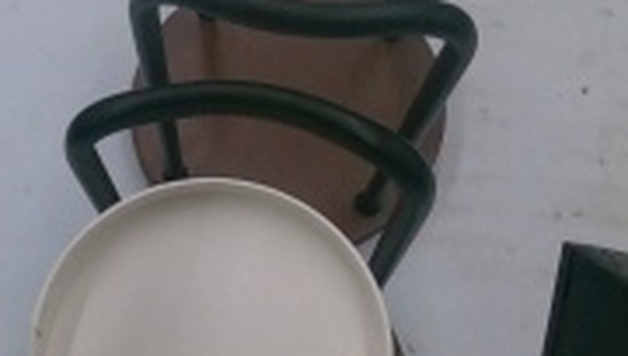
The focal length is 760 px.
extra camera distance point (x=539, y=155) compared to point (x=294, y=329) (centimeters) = 16.4
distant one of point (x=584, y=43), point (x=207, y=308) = point (x=584, y=43)
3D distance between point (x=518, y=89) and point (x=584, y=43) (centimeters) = 3.0
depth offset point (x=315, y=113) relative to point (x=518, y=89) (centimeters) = -15.5
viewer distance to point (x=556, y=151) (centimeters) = 28.3
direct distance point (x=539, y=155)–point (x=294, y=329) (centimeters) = 18.4
